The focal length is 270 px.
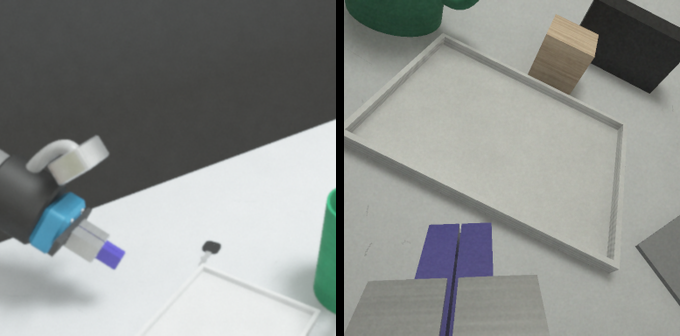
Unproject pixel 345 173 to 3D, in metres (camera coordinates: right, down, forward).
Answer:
(-0.094, 0.003, 0.147)

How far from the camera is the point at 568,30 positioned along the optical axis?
0.789 feet

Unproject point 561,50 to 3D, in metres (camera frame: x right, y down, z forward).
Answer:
(0.041, -0.098, 0.230)

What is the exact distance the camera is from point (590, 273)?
6.52 inches

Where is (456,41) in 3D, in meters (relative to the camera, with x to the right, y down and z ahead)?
(-0.049, -0.110, 0.234)

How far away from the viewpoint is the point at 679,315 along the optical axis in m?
0.17

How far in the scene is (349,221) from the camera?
0.440 ft

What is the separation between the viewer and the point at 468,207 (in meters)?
0.16

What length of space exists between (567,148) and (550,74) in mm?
77

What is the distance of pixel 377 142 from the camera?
0.16 m

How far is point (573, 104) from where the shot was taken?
24.5cm

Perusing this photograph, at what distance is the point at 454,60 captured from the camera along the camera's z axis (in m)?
0.23

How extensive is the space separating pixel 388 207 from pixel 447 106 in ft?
0.29

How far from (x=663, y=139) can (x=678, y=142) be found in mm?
18

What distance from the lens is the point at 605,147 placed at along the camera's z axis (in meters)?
0.23

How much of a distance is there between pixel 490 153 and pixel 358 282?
0.11 meters

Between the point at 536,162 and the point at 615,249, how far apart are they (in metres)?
0.07
